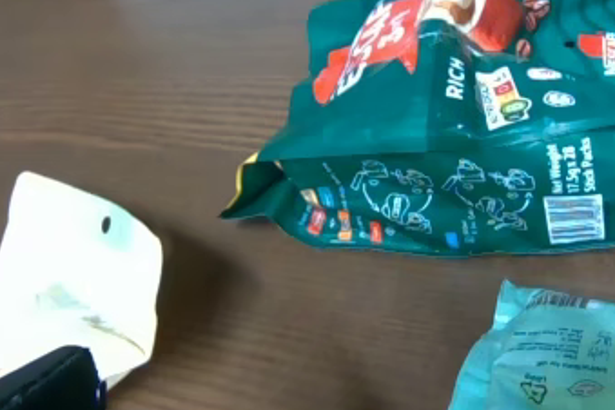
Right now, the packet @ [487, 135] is 151 mm from the gripper tips.
